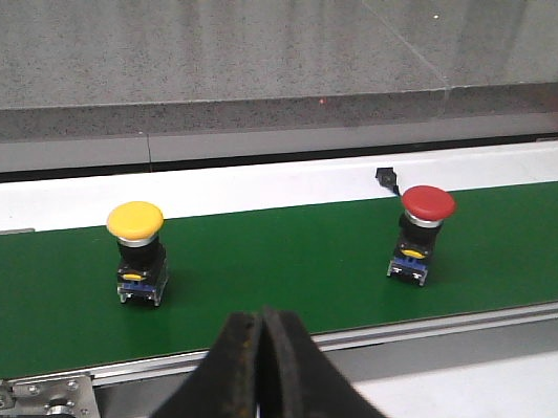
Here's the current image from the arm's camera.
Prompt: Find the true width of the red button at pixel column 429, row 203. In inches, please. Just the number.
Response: 1.5

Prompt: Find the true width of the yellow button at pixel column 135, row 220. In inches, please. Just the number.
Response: 1.5

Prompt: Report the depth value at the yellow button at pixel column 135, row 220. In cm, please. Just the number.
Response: 35.1

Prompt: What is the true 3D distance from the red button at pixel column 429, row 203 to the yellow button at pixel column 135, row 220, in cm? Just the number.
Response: 21.1

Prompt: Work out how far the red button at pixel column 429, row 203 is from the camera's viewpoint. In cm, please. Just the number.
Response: 37.9

